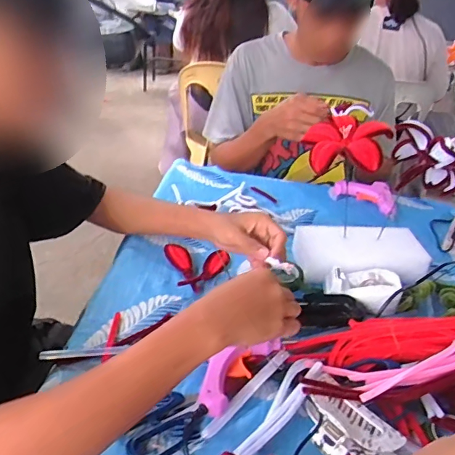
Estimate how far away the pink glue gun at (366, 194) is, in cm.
91.9
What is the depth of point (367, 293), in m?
0.630
